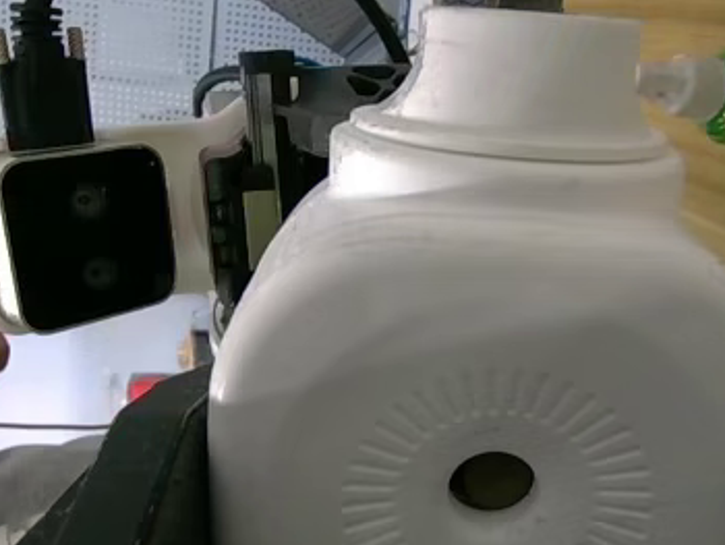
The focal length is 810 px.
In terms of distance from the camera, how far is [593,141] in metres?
0.073

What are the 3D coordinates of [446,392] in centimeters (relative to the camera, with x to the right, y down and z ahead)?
(0.8, 1.1, 7.3)

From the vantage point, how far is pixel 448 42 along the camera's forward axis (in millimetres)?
73

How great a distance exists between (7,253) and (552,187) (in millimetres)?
154

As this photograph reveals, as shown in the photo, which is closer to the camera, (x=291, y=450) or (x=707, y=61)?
(x=291, y=450)

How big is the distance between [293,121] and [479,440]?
14.7 centimetres

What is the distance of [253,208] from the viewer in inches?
8.23

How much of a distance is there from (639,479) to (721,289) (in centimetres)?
2.0

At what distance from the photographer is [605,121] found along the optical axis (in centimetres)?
7.4

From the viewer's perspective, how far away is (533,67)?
70 millimetres

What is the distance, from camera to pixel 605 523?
7.7 cm

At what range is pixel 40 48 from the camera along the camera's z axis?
19.6 centimetres

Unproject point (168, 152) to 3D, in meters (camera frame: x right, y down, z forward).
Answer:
(-0.050, -0.031, 0.211)

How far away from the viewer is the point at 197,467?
0.257ft

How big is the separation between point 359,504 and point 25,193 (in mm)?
142

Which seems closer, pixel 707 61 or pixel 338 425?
pixel 338 425

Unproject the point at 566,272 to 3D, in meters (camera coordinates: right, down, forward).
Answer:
(0.018, 0.000, 0.069)

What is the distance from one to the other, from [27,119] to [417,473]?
0.509 feet

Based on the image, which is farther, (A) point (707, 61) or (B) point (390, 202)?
(A) point (707, 61)

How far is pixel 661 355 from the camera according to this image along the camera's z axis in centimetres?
7.0
